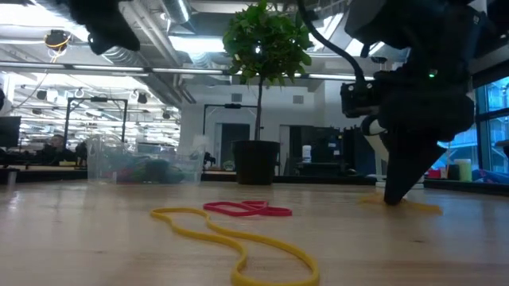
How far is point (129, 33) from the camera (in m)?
0.386
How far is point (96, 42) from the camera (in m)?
0.459
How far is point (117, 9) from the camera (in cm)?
37.8
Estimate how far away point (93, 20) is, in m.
0.366
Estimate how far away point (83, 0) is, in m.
0.367
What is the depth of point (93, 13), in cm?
36.2
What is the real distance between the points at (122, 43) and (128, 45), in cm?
1.0
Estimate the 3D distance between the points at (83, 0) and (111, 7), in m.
0.036
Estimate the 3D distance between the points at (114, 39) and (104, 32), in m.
0.019
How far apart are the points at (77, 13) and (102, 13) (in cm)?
4.7
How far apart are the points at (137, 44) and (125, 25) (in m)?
0.031
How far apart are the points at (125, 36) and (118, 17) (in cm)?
2.9
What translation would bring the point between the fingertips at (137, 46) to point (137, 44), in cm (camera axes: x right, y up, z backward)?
0.3, 0.0, 0.6
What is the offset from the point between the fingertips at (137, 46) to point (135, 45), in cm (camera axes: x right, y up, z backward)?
0.1, -0.2, 0.7
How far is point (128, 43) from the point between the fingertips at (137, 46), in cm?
1.3
